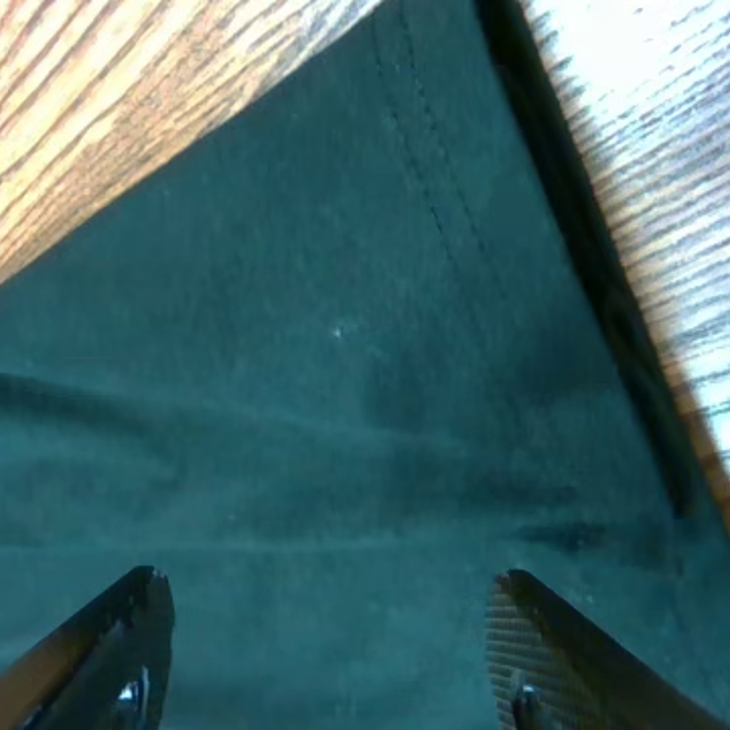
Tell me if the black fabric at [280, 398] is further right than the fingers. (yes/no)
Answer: No
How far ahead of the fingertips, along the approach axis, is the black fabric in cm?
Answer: 7.9 centimeters
